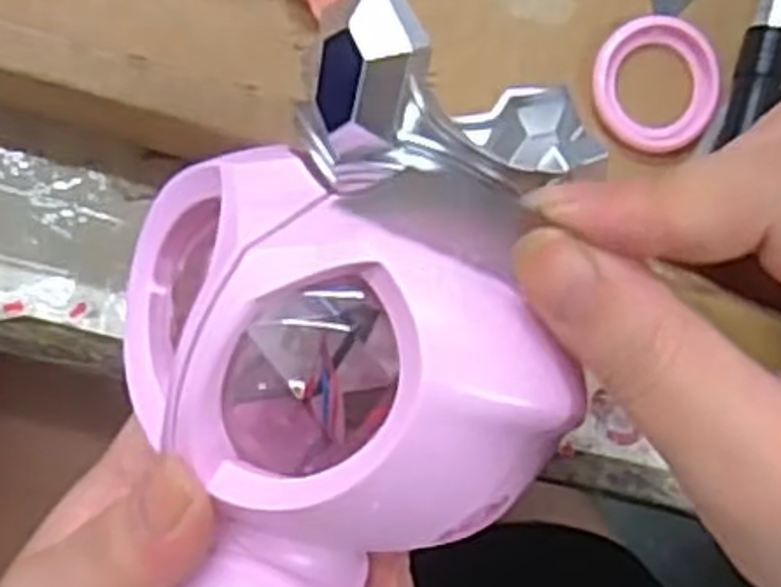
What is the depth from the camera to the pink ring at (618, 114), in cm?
31.3
